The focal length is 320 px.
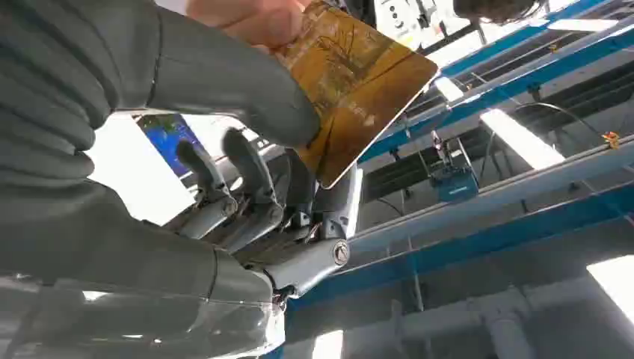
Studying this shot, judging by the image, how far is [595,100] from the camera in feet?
10.166

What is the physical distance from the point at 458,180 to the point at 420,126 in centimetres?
219.1

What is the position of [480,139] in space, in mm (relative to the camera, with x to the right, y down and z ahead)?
(1749, -457, 3458)

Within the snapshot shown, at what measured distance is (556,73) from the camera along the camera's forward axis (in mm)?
3822

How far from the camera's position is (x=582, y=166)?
7.224 feet

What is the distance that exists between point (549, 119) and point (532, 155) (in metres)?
1.125

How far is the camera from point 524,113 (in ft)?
11.443

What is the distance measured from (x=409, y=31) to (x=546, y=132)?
222.6 cm

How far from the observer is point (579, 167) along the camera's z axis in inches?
86.70

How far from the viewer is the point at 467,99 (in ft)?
13.469

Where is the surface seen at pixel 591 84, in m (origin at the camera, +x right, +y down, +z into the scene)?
(2.806, -0.994, 3.274)

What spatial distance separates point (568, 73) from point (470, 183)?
2.892m

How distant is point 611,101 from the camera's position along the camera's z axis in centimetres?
301.8

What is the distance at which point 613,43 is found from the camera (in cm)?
352.4

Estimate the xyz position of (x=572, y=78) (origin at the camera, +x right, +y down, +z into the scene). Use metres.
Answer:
(2.965, -1.209, 3.724)

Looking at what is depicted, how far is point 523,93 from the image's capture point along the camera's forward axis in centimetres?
399.2
